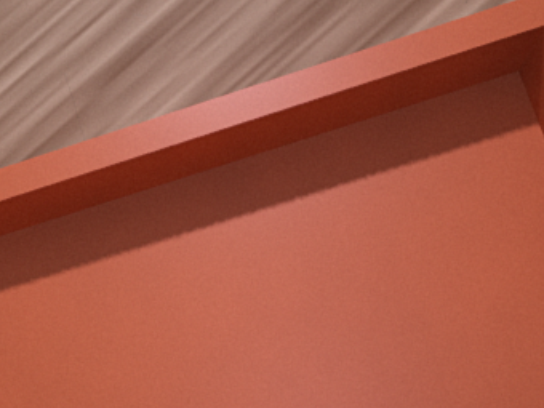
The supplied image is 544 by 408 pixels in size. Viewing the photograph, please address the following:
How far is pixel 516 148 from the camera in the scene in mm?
181

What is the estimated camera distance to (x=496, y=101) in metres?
0.18

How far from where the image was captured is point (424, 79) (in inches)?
6.78

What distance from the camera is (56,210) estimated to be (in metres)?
0.18

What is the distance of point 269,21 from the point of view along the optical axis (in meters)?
0.20

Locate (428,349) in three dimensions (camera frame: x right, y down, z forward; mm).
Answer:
(37, 35, 170)

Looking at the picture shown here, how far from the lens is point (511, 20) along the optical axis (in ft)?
0.54

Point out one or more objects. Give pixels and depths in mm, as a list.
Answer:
- tray (252, 378): 172 mm

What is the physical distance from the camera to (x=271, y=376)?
17.1cm

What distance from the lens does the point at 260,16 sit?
199mm
